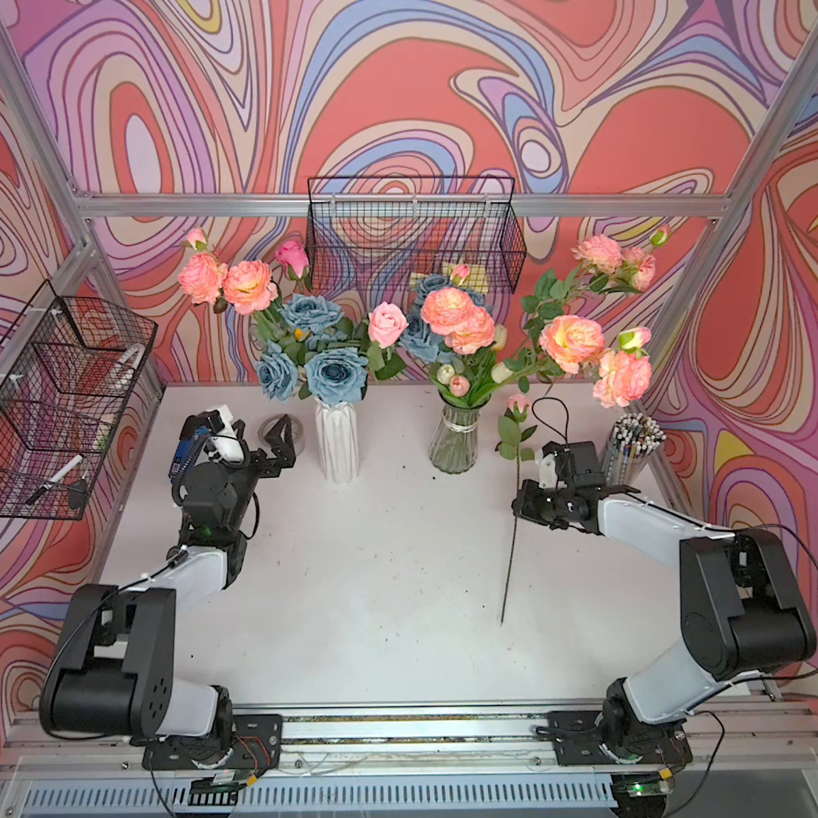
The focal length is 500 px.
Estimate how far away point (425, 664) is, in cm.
82.3
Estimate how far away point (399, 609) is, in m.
0.879
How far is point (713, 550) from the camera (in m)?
0.487
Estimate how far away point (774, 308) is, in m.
0.836
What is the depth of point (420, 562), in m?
0.935
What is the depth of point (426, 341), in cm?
78.8
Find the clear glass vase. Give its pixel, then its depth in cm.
(454, 447), 102.0 cm
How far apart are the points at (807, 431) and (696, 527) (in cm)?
40.5
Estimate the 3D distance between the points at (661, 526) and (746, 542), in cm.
7.8
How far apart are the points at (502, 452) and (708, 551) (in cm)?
53.6
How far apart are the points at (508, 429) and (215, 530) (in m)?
0.619
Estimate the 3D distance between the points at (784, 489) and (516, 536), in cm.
43.3
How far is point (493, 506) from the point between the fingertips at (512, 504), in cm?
5.9
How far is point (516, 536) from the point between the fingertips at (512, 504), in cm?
6.4
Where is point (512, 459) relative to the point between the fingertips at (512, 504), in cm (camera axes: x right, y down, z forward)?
1.0, -8.6, 4.2
